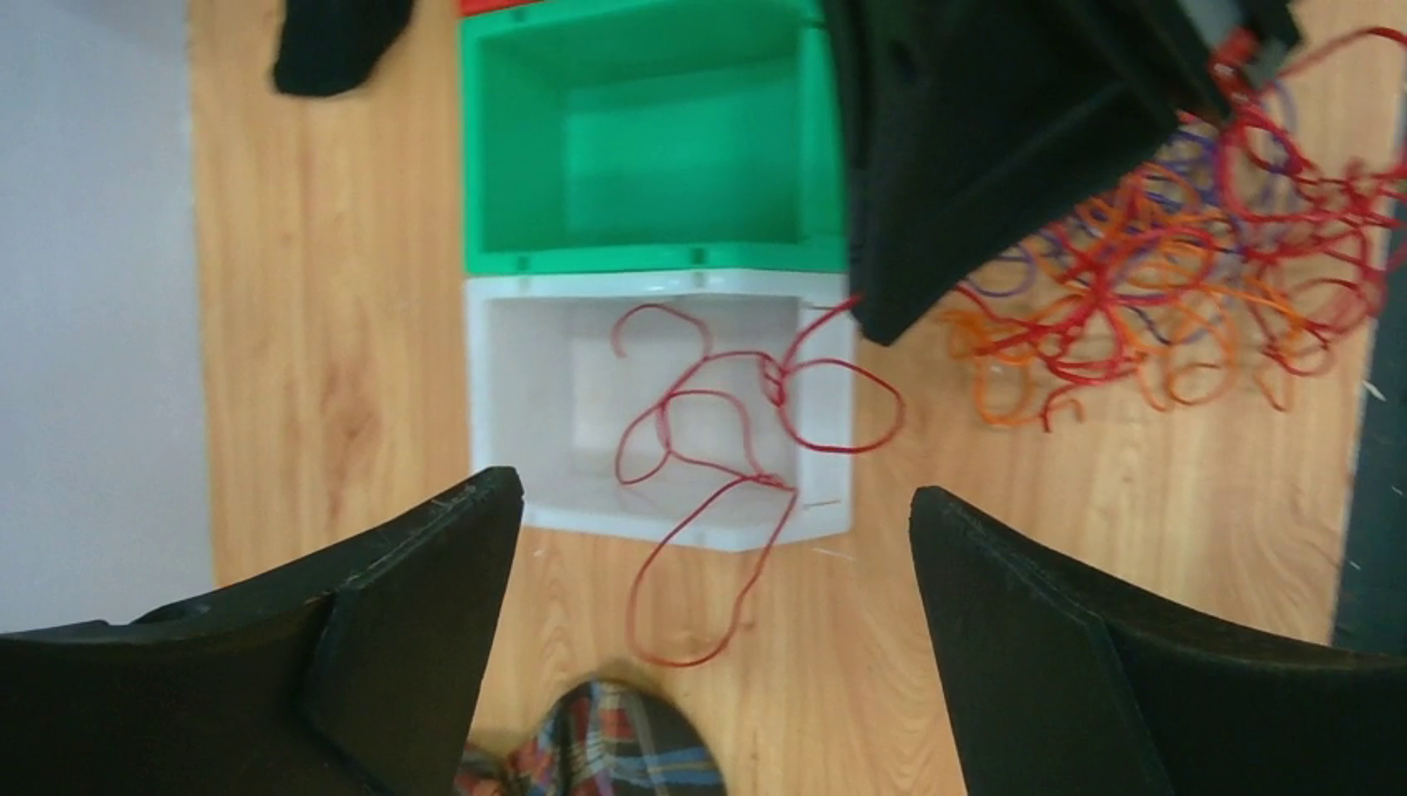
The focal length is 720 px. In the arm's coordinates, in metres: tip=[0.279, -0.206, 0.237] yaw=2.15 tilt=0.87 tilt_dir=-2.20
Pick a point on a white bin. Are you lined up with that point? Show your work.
White bin: pixel (493, 415)
Going straight down, the gripper lands at: (895, 413)
Error right in the picture ≈ -0.182 m
Error up in the picture ≈ -0.004 m
Picture right, in the arm's axes = (cos(yaw), sin(yaw)) = (cos(2.15), sin(2.15)) = (-0.547, 0.837)
Picture up, in the arm's axes = (-sin(yaw), cos(yaw)) = (-0.837, -0.547)
Move = error right × picture right + error up × picture up = -0.182 × (-0.547, 0.837) + (-0.004) × (-0.837, -0.547) = (0.103, -0.150) m
Target = tip + move = (0.279, -0.206) + (0.103, -0.150) = (0.382, -0.356) m
Distance to move = √(0.103² + (-0.150)²) = 0.182 m
Lined up (within 0.02 m)? 0.182 ≥ 0.02, so no
